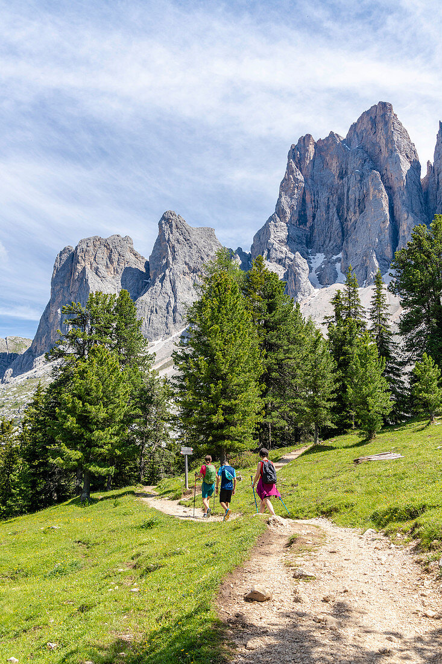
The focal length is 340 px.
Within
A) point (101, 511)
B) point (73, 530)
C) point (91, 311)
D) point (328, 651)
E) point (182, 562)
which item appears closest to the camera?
point (328, 651)

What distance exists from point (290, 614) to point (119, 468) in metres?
37.2

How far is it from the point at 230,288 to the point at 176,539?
18.6 m

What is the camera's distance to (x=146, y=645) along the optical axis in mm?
5195

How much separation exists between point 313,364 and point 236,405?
10.0 metres

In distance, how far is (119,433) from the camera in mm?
30406

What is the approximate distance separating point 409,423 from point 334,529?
22551 millimetres

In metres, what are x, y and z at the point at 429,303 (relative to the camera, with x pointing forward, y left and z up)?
(37.09, -22.40, 3.02)

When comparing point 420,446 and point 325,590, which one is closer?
point 325,590

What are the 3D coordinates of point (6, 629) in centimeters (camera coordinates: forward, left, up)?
(697, 433, -602)

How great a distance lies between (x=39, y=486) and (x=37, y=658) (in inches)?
1422

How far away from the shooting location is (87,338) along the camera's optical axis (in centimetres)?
3756

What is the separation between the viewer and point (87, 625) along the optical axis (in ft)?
20.9

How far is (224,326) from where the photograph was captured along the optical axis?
77.2 feet

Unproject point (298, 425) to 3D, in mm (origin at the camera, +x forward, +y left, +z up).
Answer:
(33469, -7556, -9049)

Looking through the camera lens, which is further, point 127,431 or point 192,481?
point 127,431

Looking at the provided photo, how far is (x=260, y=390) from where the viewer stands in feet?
96.0

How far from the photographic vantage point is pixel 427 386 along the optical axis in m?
24.5

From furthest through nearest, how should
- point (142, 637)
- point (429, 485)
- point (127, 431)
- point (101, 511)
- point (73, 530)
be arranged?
point (127, 431) > point (101, 511) > point (73, 530) > point (429, 485) > point (142, 637)

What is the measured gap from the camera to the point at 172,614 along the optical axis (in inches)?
231

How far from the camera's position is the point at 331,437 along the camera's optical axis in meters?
33.8

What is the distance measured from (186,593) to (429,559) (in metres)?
4.71

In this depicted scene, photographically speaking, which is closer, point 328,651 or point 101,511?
point 328,651
